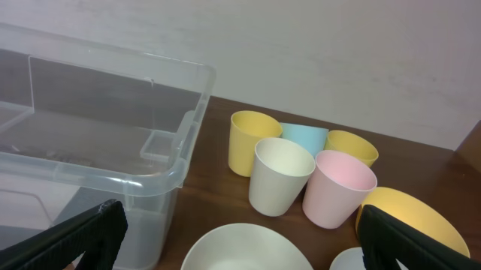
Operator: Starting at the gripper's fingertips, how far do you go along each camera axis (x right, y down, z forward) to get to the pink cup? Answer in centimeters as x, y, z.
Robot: 11.1, 3.0, 18.4
